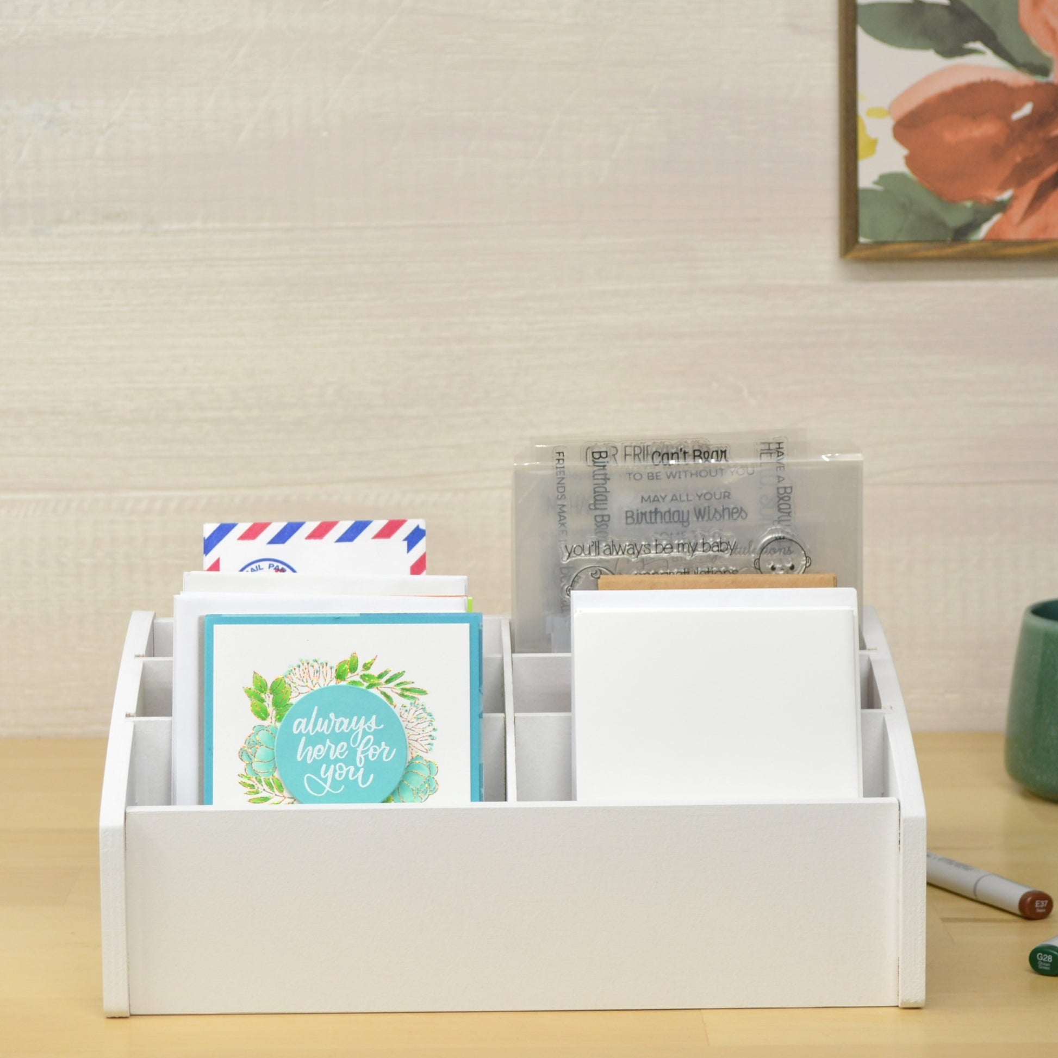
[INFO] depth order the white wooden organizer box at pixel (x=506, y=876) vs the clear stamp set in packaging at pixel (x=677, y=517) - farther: the clear stamp set in packaging
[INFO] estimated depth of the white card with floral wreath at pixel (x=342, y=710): 73.2 cm
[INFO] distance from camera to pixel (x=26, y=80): 99.7 cm
